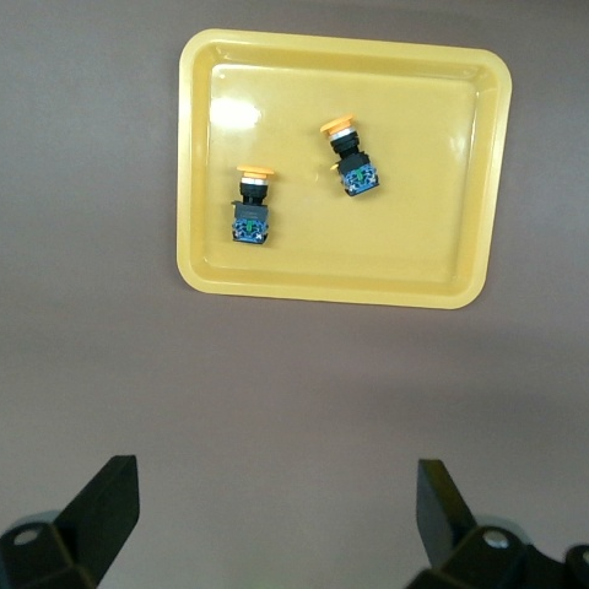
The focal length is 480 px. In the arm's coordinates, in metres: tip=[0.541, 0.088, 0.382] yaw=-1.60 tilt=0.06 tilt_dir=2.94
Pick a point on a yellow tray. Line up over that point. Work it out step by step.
Yellow tray: at (406, 244)
Spot straight below the gripper: (303, 293)
Error right in the image ≈ 0.116 m
Error up in the image ≈ 0.051 m
Image right, in the arm's axes = (cos(yaw), sin(yaw)) = (cos(-1.60), sin(-1.60)) = (-0.029, -1.000)
Image up, in the arm's axes = (-sin(yaw), cos(yaw)) = (1.000, -0.029)
Move = error right · image right + error up · image up = 0.116 · (-0.029, -1.000) + 0.051 · (1.000, -0.029) = (0.048, -0.117) m
Target = tip + move = (0.541, 0.088) + (0.048, -0.117) = (0.589, -0.029) m
Distance to move = √(0.048² + (-0.117)²) = 0.126 m
Already lined up (within 0.02 m)? 0.126 ≥ 0.02, so no
